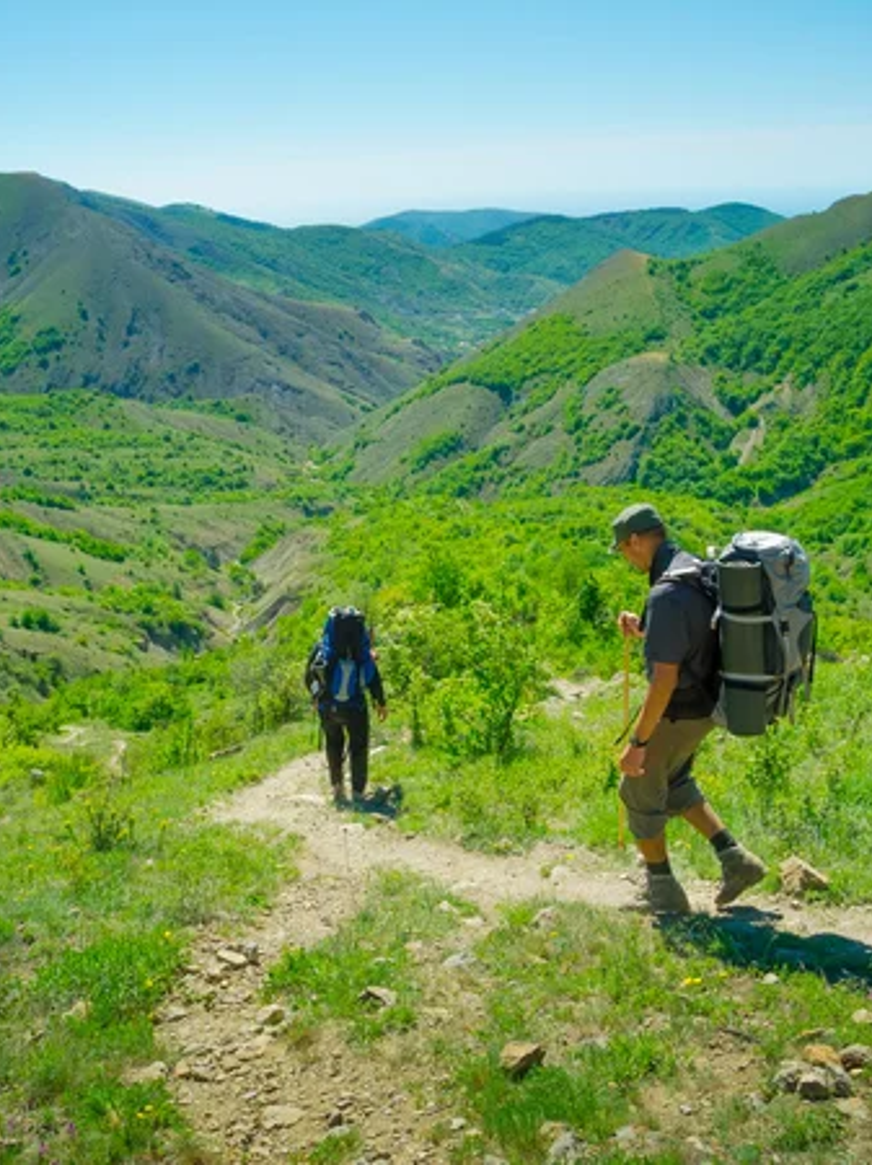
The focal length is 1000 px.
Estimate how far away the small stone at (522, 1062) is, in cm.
539.8
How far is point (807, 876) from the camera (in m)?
7.195
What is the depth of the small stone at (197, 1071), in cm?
605.1
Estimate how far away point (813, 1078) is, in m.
4.828
